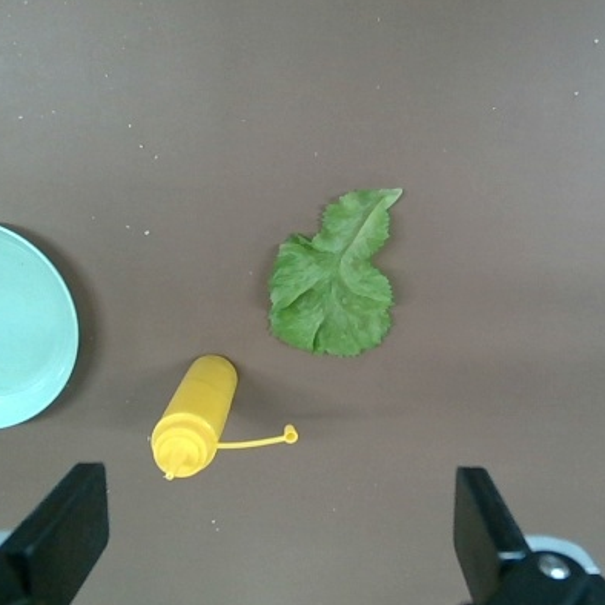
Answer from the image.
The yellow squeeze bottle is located 276 millimeters from the end effector's fingertips.
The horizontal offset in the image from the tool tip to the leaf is 18 millimeters to the right.
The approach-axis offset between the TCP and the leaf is 380 millimeters.
